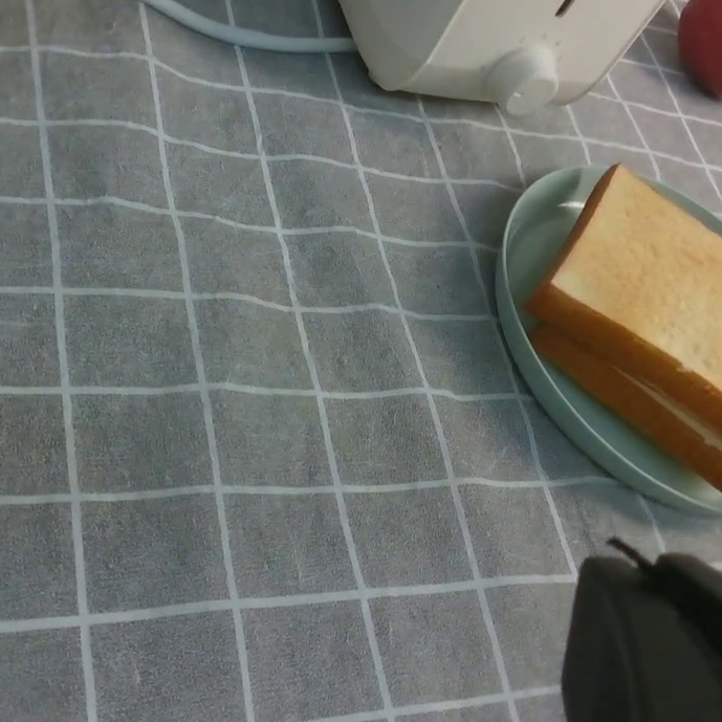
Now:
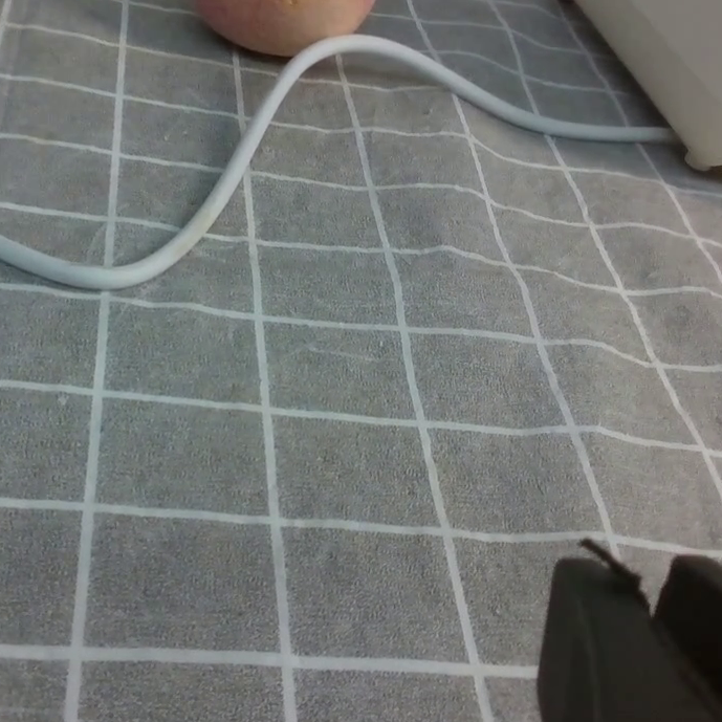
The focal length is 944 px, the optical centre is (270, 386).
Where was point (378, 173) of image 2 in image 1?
[51, 104]
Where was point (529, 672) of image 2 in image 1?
[133, 616]
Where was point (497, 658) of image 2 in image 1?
[103, 607]
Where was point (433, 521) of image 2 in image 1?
[64, 487]
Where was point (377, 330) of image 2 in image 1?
[32, 293]
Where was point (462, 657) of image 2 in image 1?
[73, 610]
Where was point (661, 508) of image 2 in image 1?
[270, 454]
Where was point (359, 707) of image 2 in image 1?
out of view
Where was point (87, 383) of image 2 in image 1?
out of view
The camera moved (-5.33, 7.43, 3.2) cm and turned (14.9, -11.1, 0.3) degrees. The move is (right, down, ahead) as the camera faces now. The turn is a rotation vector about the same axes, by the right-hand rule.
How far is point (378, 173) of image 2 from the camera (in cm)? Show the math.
Match in image 1: (51, 104)
Lens distortion: small
Corrected for the turn = (51, 104) rotated by (-14.9, 11.1, -0.3) degrees = (243, 362)
Disparity in y = 362 - 173 = 189 px
Pixels from centre = 362 - 386 = -24 px
Depth = (focal length * move down - pixels from centre * move ahead) / disparity = (944 * 7.43 - (-24) * 3.2) / 189 = (7013.92 - (-76.8)) / 189 = 7090.72 / 189 = 37.5 cm
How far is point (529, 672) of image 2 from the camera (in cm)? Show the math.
Match in image 1: (133, 616)
Lens distortion: small
Corrected for the turn = (133, 616) rotated by (-14.9, 11.1, -0.3) degrees = (315, 898)
Disparity in y = 898 - 672 = 226 px
Pixels from centre = 898 - 386 = 512 px
Depth = (focal length * move down - pixels from centre * move ahead) / disparity = (944 * 7.43 - 512 * 3.2) / 226 = (7013.92 - 1638.4) / 226 = 5375.52 / 226 = 23.8 cm
